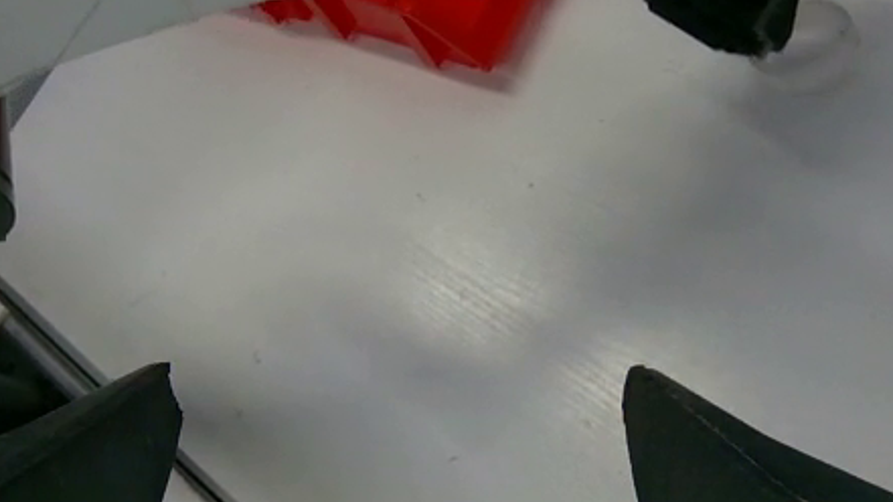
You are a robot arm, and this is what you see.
Fingertips to the red bin block: how far in centimetres?
40.4 cm.

